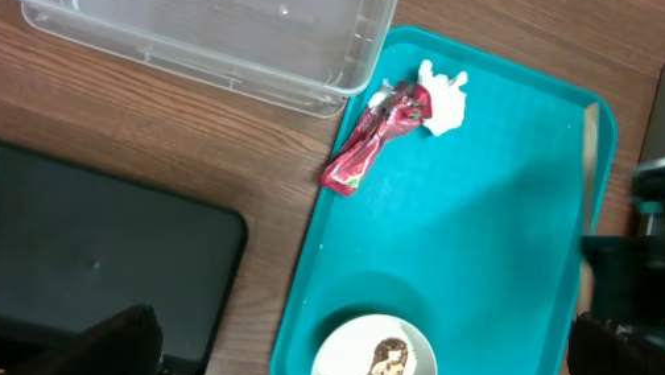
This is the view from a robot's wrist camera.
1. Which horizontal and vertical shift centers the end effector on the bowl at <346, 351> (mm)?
left: 20 and down: 273
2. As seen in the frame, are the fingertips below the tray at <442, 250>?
yes
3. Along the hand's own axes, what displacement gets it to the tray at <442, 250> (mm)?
right: 83, down: 203 and forward: 312
